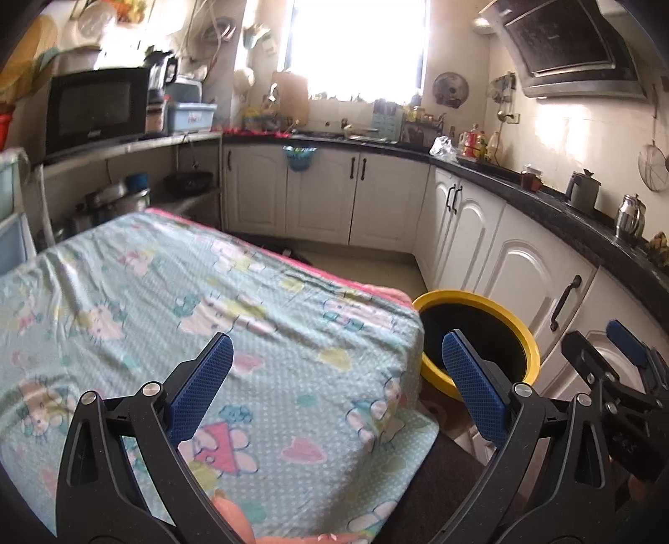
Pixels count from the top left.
Question: What's the camera depth reading for the spot at pixel x=268, y=111 in cm? Just the number.
Answer: 158

Question: Can you estimate how far the spot at pixel x=261, y=397 is from the spot at pixel x=154, y=178 in cm? Just the number.
Answer: 158

Question: Tell me how far into the scene the spot at pixel x=344, y=107 sits, measured from the camera. I need it in cm. Just the number.
Answer: 169

Question: What's the z-distance of the spot at pixel x=511, y=152 from the camera in cm? Just the number.
Answer: 126

Question: Give me the depth of the spot at pixel x=261, y=397. I need it in cm. Just the number.
Answer: 21

